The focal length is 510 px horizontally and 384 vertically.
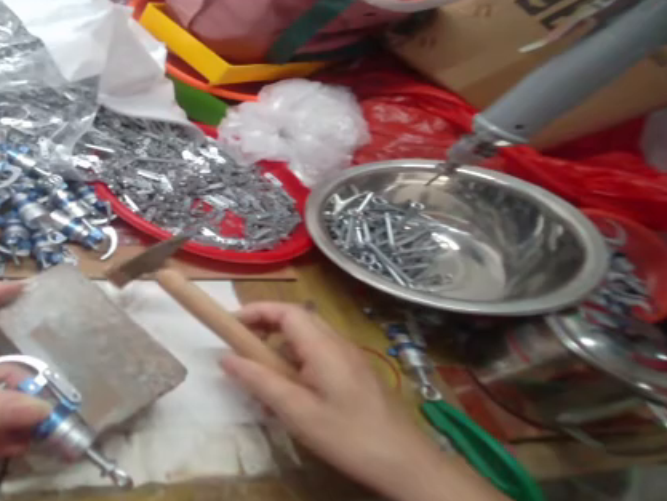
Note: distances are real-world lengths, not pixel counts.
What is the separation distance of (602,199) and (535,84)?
32.3cm

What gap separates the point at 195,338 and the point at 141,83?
0.958ft

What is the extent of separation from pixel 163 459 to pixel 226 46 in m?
0.46

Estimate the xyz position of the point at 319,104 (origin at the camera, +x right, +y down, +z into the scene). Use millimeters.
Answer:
(-8, -205, 553)

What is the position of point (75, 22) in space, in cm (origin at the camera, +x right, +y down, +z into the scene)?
(-21.3, -26.4, 36.9)

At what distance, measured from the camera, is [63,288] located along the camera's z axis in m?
0.27

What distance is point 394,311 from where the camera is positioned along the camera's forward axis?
0.50 meters

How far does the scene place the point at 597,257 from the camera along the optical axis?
471 mm

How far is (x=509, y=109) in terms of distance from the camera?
34.5cm

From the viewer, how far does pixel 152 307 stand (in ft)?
1.18

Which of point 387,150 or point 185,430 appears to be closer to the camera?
point 185,430

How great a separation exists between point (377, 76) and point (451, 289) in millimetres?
322

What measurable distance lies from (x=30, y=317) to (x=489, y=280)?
40.5 cm

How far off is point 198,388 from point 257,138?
31.6cm

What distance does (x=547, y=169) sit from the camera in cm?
61.2

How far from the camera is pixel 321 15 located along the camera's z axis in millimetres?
437

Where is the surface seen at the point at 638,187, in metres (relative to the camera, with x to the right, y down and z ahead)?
(0.263, -0.088, 0.606)

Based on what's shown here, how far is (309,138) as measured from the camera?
1.767 ft

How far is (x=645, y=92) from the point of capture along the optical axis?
1.945 ft
